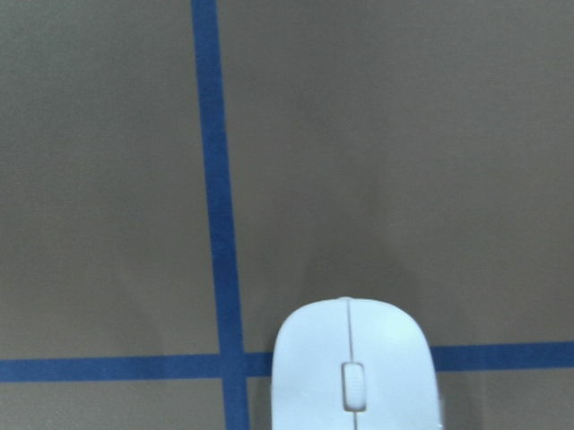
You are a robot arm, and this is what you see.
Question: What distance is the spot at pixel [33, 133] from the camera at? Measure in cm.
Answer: 16.8

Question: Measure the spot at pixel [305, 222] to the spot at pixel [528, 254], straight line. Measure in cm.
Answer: 8.4

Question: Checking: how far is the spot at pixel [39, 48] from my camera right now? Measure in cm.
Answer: 16.5

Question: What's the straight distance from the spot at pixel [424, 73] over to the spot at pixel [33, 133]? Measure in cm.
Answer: 15.5

